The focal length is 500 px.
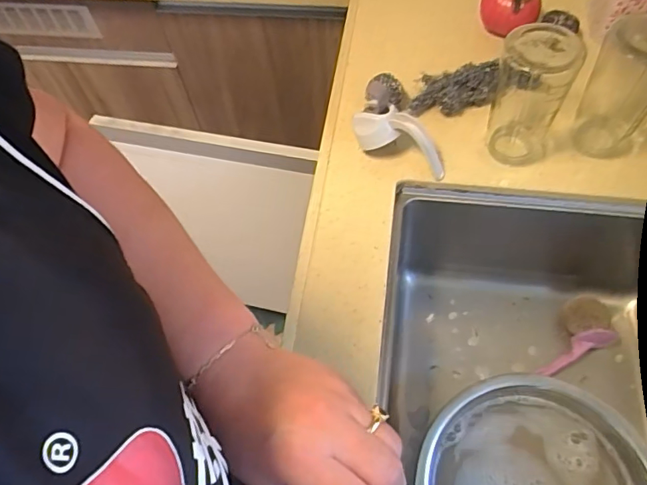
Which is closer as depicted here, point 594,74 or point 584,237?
point 594,74

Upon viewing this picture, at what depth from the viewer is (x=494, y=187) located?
25.66 inches

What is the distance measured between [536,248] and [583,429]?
257mm

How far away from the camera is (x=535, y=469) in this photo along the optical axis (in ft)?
2.03

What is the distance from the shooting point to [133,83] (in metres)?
1.20

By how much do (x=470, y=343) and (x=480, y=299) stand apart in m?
0.08

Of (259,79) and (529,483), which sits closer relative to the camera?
(529,483)

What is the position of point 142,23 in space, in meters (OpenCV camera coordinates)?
(-0.385, -0.466, 1.069)

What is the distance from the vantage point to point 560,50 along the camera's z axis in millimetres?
559

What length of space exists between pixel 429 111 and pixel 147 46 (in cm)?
72.0

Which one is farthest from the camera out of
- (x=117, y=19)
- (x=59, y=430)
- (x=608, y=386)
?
(x=117, y=19)

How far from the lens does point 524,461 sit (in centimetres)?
62.4

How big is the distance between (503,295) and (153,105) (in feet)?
3.06

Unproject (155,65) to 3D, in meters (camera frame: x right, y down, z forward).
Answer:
(-0.386, -0.408, 1.156)

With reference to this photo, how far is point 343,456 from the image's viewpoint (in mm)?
249

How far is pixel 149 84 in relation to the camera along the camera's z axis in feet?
3.92

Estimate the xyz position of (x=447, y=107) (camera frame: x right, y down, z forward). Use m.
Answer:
(0.172, -0.187, 0.696)

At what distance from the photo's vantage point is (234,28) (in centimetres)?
104.1

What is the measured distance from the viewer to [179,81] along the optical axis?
3.887ft

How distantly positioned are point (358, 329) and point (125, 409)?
410 millimetres

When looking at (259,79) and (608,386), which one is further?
(259,79)

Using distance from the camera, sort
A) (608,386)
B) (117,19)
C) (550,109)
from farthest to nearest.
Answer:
(117,19)
(608,386)
(550,109)

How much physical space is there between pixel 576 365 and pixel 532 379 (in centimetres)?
12.4
